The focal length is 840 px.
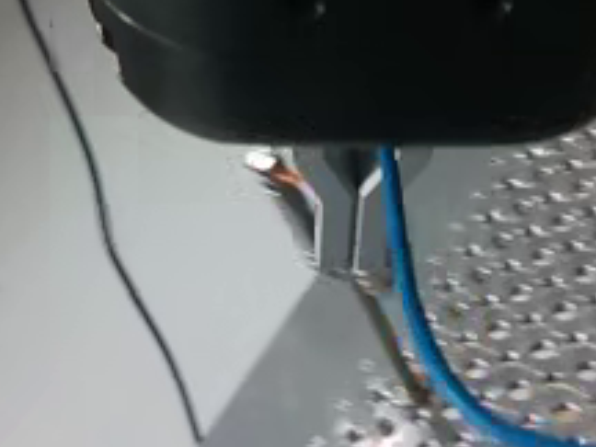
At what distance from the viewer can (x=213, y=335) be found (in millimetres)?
1235

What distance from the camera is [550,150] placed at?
0.406 meters

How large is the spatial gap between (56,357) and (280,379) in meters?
0.997

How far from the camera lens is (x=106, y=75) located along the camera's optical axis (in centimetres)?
163.0

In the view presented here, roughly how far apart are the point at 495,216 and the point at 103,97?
4.294ft

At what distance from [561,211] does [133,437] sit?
93.0cm

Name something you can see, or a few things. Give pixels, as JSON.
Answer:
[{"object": "cable", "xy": [415, 329]}]

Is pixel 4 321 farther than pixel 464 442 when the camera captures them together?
Yes

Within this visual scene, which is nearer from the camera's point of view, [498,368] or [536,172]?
[498,368]

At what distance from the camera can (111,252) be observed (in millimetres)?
1363

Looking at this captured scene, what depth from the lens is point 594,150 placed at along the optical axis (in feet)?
1.305

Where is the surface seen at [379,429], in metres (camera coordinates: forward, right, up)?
(0.357, 0.034, -0.087)

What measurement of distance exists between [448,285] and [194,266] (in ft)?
3.133

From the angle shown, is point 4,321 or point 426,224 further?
point 4,321

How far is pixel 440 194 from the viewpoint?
412mm

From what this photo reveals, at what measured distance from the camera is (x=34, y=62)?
1.728m

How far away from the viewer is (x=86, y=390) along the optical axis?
49.42 inches

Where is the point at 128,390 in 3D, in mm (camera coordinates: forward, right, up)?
(1231, -249, -244)
